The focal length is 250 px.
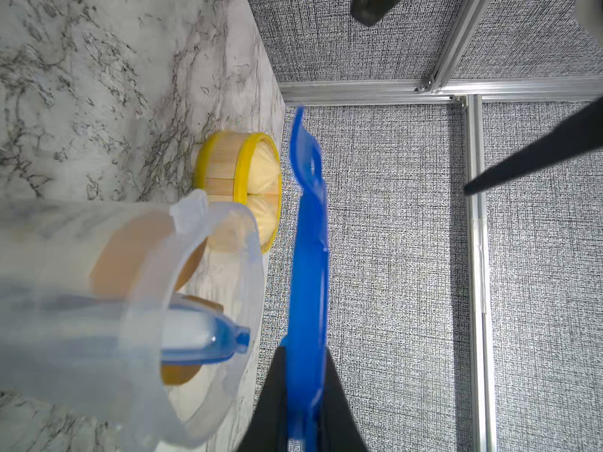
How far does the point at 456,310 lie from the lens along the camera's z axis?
1.894ft

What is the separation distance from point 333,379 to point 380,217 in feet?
1.99

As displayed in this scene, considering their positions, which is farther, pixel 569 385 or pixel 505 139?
pixel 505 139

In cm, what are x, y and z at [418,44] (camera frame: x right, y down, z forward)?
(25.9, -37.5, 54.7)

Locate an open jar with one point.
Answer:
(107,313)

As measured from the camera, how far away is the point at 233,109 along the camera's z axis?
38.7cm

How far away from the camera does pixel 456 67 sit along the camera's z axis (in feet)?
1.93

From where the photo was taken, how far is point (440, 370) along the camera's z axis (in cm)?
56.2

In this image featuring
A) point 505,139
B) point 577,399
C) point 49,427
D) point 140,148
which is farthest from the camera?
point 505,139

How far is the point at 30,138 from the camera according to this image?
5.76 inches

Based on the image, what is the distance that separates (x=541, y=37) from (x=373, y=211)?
46.3cm

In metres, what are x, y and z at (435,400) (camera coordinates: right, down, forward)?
(0.288, 0.351, 0.553)

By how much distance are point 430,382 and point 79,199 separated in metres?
0.67

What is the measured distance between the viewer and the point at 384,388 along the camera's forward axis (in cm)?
57.2

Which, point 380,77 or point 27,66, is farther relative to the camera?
point 380,77

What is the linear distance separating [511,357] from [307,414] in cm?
68.2

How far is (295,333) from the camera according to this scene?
0.07 m

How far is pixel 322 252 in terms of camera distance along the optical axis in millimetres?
75
